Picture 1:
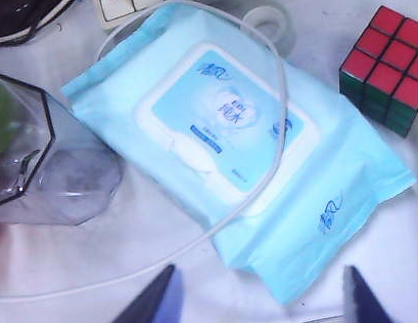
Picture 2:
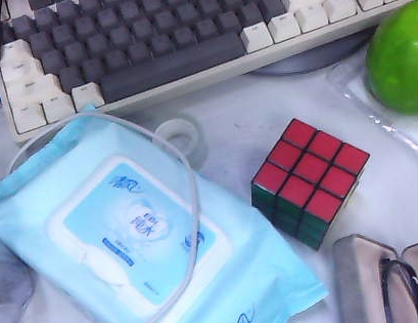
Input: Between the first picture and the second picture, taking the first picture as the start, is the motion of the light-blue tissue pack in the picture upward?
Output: no
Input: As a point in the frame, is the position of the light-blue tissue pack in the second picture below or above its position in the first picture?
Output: below
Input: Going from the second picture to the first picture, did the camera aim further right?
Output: no
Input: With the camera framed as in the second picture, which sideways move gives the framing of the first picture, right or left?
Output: left
